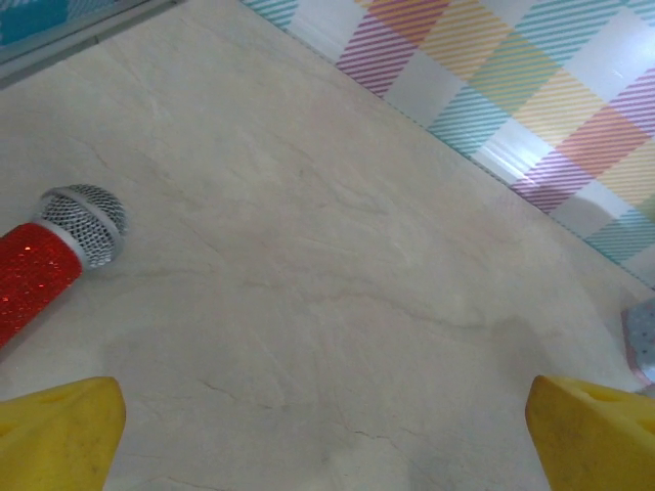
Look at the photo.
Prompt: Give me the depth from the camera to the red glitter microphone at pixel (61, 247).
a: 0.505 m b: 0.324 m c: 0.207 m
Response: c

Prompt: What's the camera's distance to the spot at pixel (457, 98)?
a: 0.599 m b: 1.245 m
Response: a

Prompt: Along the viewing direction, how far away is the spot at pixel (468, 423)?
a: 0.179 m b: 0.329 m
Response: b

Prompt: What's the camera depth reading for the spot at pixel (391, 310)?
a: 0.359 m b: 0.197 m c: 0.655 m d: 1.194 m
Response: a

